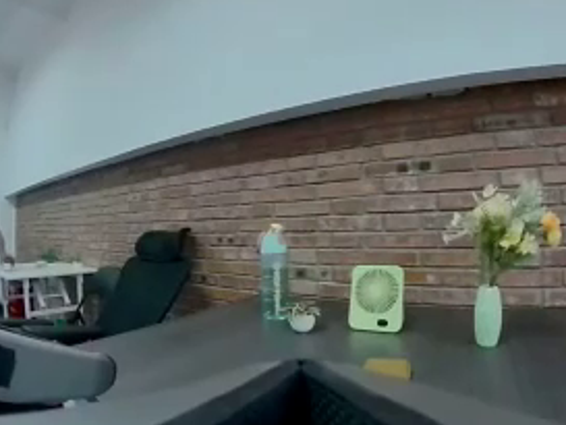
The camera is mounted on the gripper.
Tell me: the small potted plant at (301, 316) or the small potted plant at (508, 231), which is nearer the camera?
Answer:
That's the small potted plant at (508, 231).
